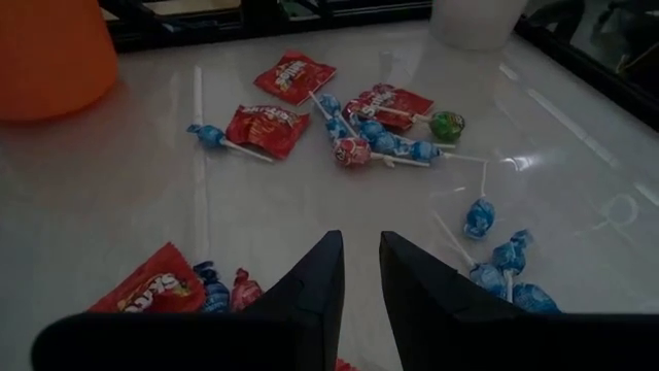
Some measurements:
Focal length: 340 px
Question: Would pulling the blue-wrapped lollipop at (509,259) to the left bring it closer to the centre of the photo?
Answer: yes

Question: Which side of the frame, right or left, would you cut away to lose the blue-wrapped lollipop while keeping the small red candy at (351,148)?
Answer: right

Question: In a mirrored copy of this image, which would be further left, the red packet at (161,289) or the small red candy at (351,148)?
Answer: the small red candy

